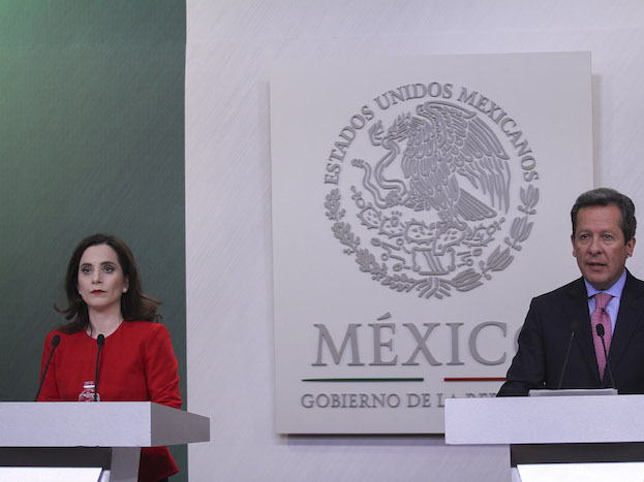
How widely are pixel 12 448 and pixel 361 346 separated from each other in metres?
4.29

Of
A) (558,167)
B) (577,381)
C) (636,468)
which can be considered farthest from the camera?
(558,167)

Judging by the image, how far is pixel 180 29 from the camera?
963 cm

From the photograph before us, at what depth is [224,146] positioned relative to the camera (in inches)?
371

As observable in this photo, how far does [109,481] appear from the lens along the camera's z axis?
461cm

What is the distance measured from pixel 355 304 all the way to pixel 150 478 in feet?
10.6

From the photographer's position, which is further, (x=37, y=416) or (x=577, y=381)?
(x=577, y=381)

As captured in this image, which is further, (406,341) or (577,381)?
(406,341)

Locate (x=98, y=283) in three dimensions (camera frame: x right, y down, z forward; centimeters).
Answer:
(-83, 16, 673)

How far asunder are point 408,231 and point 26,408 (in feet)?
15.3

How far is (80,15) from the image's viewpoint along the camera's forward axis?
971 cm

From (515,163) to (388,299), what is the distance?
0.93 metres

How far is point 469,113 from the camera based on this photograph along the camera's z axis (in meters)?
9.10

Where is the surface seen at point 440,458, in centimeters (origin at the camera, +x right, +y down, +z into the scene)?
(59, 108, 896)

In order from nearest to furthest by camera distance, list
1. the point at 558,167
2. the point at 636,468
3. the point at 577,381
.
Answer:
the point at 636,468, the point at 577,381, the point at 558,167

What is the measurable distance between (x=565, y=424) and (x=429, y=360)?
444 cm

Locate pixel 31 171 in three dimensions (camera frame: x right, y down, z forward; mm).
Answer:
(-1534, -366, 9552)

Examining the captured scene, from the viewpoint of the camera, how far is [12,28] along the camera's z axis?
973 cm

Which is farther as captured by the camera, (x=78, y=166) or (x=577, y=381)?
(x=78, y=166)

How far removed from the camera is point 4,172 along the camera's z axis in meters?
9.57

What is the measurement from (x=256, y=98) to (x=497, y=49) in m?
1.28

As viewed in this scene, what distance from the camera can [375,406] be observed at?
8881mm

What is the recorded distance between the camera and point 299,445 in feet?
29.8
